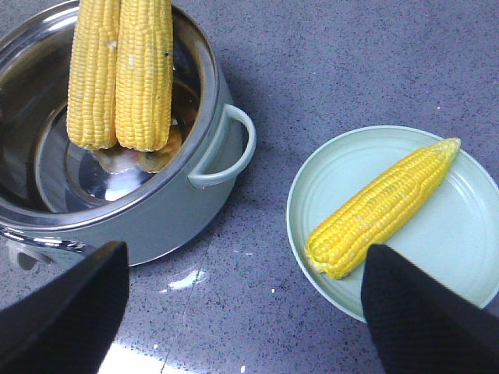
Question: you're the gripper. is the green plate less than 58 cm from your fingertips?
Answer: yes

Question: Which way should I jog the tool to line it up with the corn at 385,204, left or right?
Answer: Right, judging by the image.

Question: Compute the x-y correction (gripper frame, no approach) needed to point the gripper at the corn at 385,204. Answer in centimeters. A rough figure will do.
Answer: Go 12 cm to the right and 8 cm down.

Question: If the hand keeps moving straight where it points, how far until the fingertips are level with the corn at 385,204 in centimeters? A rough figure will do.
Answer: The corn at 385,204: 21 cm.

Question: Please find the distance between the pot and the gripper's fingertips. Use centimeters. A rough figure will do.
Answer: Something like 33 cm.

